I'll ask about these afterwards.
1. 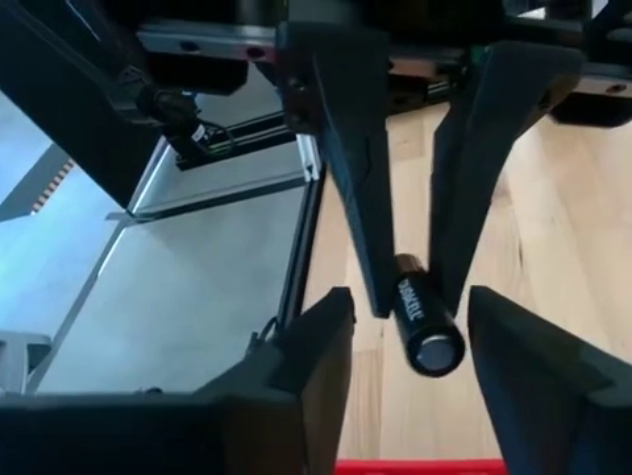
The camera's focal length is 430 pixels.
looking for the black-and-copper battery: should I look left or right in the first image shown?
right
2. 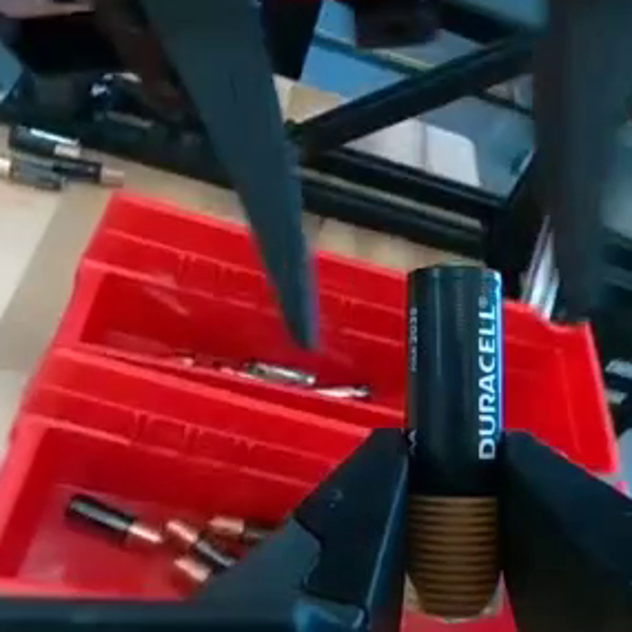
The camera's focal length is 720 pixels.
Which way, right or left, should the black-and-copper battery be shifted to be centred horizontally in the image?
left
